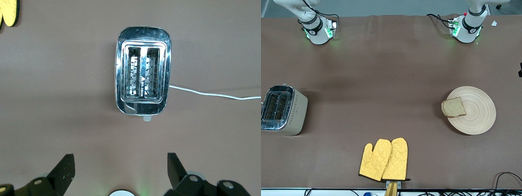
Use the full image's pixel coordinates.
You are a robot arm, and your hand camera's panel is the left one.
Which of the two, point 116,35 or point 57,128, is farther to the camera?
point 57,128

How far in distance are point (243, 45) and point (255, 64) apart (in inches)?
3.45

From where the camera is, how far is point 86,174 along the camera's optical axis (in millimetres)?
698

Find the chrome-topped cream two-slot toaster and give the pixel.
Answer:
(142,81)

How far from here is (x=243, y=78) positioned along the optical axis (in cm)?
61.8

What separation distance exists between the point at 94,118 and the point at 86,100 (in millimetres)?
81

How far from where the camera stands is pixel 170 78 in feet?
2.04

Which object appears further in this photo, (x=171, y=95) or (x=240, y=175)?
(x=240, y=175)

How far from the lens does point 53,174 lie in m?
0.12

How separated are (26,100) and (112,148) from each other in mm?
405

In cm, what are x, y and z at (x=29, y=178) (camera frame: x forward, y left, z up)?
(70.5, 45.8, -36.2)

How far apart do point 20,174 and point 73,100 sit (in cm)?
42.9

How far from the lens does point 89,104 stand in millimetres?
640

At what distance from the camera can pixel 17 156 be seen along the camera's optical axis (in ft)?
2.25

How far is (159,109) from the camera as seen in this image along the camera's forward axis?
0.46 m

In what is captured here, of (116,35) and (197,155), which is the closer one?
(116,35)

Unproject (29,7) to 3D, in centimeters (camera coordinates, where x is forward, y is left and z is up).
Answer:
(57.8, 37.5, 33.8)

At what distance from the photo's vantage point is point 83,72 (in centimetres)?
61.7
